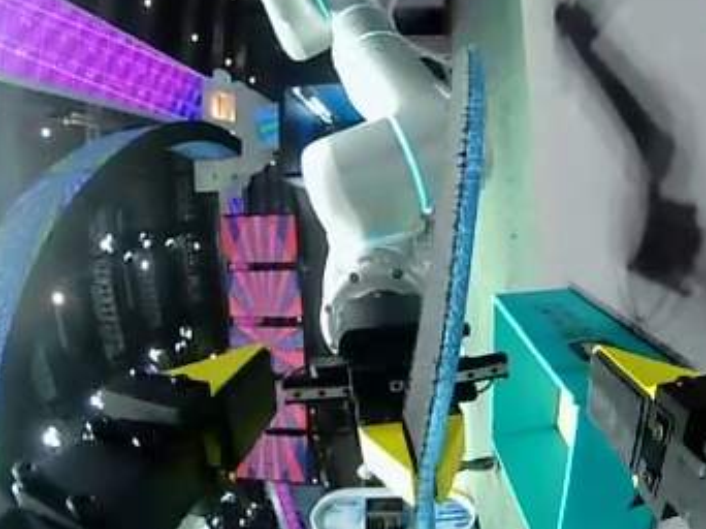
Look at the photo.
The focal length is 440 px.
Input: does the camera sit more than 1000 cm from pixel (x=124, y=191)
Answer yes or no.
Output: no
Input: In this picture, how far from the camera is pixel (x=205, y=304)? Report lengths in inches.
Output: 267 in
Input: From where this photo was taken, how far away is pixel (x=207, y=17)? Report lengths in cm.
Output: 573 cm
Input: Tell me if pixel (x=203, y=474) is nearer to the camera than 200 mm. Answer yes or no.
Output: yes
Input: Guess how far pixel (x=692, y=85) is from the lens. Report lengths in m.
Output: 0.30 m
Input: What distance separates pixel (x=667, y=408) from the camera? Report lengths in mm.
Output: 62 mm
